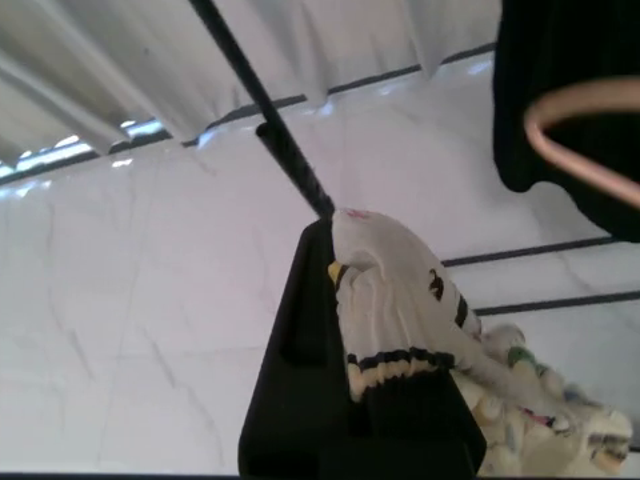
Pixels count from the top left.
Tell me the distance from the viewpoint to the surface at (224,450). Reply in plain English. The surface at (224,450) sits 1.2 m from the camera.
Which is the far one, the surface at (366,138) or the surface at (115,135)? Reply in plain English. Of the surface at (366,138) and the surface at (115,135), the one farther from the camera is the surface at (115,135).
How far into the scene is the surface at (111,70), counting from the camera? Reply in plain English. The surface at (111,70) lies at roughly 1.4 m from the camera.
